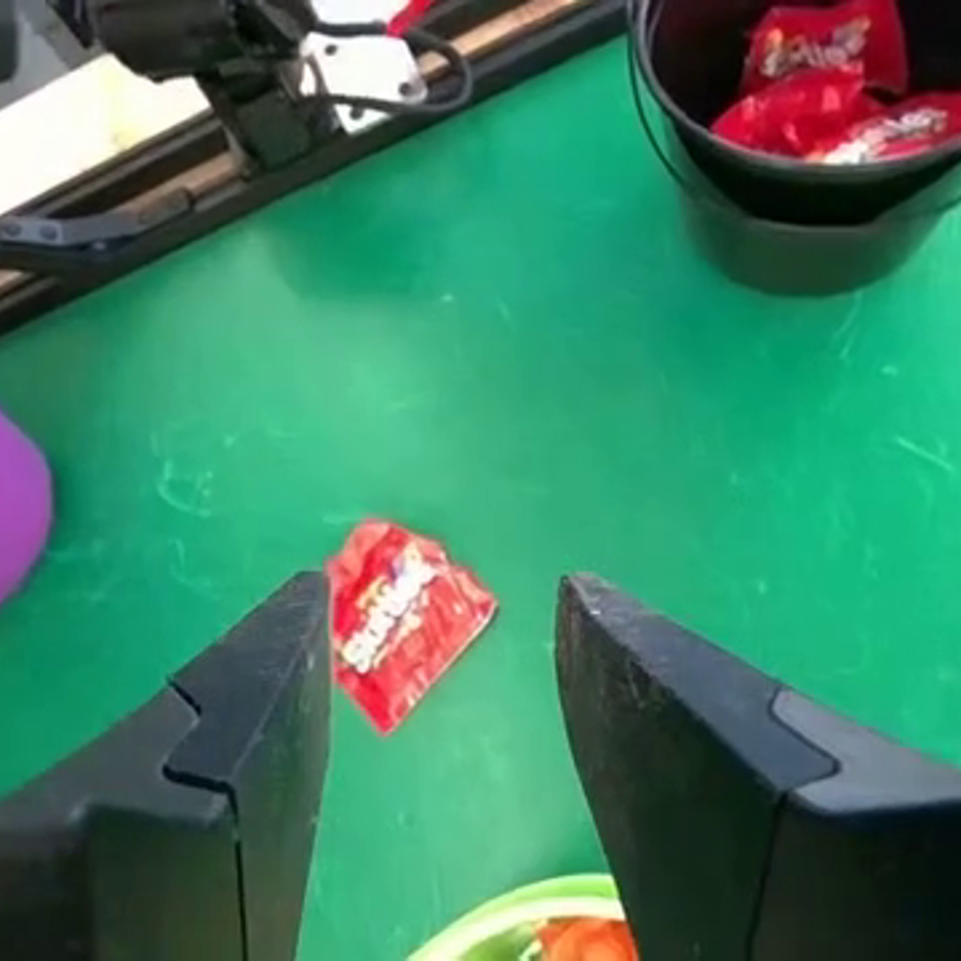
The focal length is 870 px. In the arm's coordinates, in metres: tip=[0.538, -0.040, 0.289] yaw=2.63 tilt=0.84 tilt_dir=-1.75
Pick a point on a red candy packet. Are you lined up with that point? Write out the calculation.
Red candy packet: at (415, 604)
Where the gripper would land if it went straight down: (645, 789)
Offset right in the image ≈ -0.090 m
Offset up in the image ≈ 0.080 m
Image right, in the arm's axes = (cos(yaw), sin(yaw)) = (cos(2.63), sin(2.63)) = (-0.872, 0.490)
Image up, in the arm's axes = (-sin(yaw), cos(yaw)) = (-0.490, -0.872)
Move = offset right · image right + offset up · image up = -0.090 · (-0.872, 0.490) + 0.080 · (-0.490, -0.872) = (0.039, -0.114) m
Target = tip + move = (0.538, -0.040) + (0.039, -0.114) = (0.577, -0.154) m
Length of the move = √(0.039² + (-0.114)²) = 0.120 m
Lined up (within 0.02 m)? 0.120 ≥ 0.02, so no
